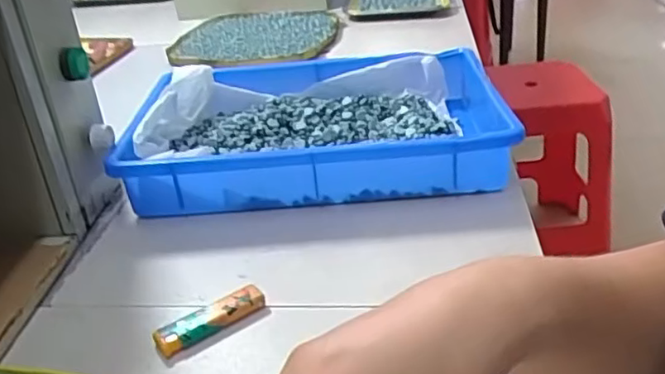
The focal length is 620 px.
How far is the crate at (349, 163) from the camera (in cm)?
63.8
